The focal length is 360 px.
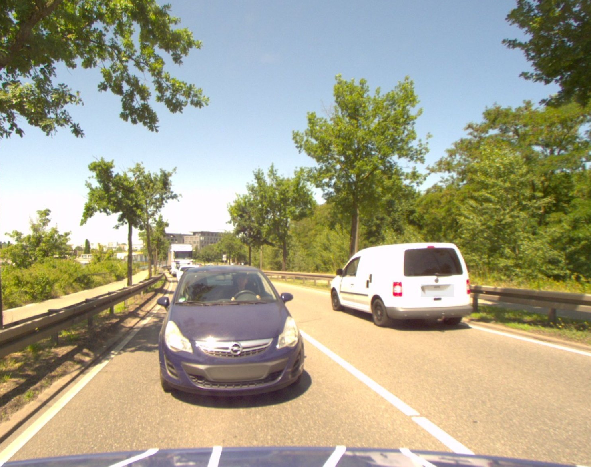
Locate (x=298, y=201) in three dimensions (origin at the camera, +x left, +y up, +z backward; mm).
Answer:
(176, 2421, -29378)

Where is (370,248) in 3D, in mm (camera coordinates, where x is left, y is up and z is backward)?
(-8112, -1928, -45870)

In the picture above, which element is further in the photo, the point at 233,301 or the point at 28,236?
the point at 28,236

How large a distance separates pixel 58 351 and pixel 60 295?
10.4 meters

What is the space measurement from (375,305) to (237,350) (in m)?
5.39

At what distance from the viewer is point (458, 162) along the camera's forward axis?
1089 inches

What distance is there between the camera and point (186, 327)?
3.95m

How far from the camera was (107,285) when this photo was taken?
22.9m

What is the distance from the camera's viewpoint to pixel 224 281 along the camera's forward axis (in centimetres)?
518

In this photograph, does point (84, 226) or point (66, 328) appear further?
point (84, 226)

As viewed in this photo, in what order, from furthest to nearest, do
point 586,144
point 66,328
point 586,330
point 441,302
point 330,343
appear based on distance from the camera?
point 586,144 > point 586,330 > point 330,343 > point 441,302 > point 66,328

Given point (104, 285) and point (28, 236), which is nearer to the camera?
point (28, 236)

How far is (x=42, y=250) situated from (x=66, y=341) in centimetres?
1758

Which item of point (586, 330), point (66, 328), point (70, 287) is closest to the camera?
point (66, 328)

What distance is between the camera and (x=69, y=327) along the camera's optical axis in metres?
5.37

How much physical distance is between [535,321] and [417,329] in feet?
13.4

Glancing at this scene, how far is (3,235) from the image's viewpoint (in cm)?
1835

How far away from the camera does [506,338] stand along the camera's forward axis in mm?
7827

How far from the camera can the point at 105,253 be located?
40420 mm

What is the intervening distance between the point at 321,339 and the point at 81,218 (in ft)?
38.7

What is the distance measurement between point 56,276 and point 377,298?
46.6ft

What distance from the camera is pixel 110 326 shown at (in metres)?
8.07

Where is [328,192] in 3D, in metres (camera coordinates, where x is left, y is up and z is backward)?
(-1.33, 1.93, -18.64)
